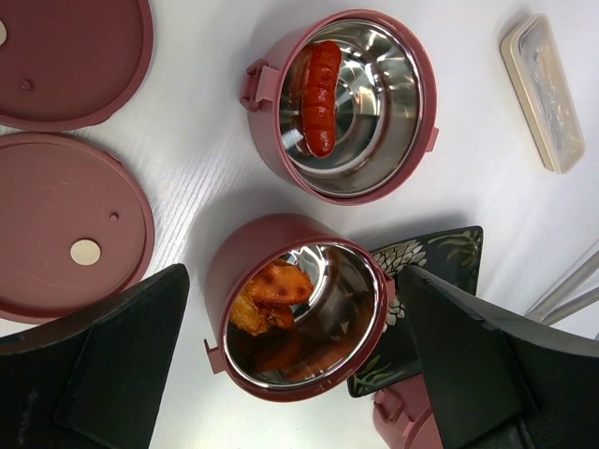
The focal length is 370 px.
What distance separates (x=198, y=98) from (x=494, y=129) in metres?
0.338

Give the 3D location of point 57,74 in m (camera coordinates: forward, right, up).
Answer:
(0.244, -0.165, 0.104)

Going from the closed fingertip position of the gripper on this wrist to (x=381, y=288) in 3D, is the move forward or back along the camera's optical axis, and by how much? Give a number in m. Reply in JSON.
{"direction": "forward", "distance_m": 0.157}

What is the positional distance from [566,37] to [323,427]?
56.0 cm

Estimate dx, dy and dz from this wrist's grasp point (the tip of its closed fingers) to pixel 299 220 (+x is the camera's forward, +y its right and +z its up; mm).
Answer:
(165, 0, 26)

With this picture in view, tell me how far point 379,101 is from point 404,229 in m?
0.155

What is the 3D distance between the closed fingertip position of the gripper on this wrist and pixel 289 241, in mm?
116

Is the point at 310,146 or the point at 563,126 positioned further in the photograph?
the point at 563,126

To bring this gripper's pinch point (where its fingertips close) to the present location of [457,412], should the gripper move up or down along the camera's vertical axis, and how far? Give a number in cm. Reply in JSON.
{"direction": "down", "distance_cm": 3.2}

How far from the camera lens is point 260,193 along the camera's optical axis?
1.099 ft

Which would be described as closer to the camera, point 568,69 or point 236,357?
point 236,357

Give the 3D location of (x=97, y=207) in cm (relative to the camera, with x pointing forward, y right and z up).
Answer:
(27.8, -15.6, 1.6)

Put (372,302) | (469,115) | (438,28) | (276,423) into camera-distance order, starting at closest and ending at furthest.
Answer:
(372,302) → (438,28) → (469,115) → (276,423)

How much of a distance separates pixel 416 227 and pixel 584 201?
0.316m

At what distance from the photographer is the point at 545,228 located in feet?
1.717

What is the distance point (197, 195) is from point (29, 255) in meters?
0.132

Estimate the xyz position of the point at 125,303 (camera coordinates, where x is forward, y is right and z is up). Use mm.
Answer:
(100, -48, -21)

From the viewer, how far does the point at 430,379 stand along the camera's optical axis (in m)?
0.120

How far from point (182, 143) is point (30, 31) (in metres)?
0.115

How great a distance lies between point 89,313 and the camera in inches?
3.67

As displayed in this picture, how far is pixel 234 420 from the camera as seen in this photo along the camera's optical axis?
1.330 ft

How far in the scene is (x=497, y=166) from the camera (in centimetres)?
44.6

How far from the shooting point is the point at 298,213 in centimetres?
35.7

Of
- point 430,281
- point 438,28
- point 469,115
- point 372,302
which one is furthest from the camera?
point 469,115

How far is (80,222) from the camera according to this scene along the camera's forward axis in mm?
277

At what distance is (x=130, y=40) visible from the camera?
254mm

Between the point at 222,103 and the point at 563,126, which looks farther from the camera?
the point at 563,126
